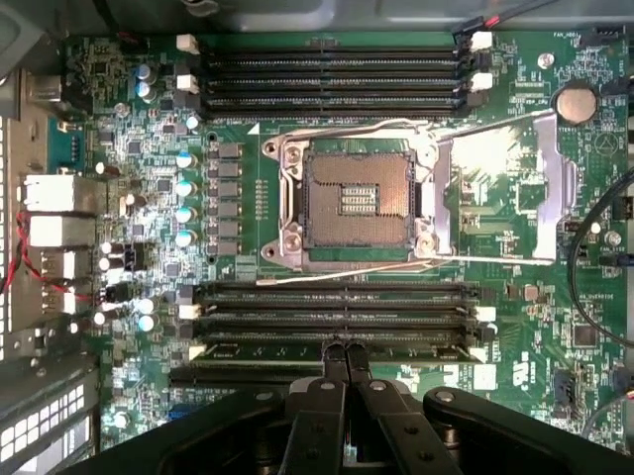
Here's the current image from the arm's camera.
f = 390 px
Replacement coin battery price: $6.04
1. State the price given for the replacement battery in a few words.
$6.04
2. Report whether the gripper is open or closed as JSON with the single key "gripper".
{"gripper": "closed"}
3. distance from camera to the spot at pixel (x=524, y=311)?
20.6 centimeters
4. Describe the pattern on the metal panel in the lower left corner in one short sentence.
It has a grid of rectangular cut-out openings.
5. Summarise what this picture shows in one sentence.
A black robotic gripper reaches over a green computer motherboard with a processor socket between two banks of memory slots.
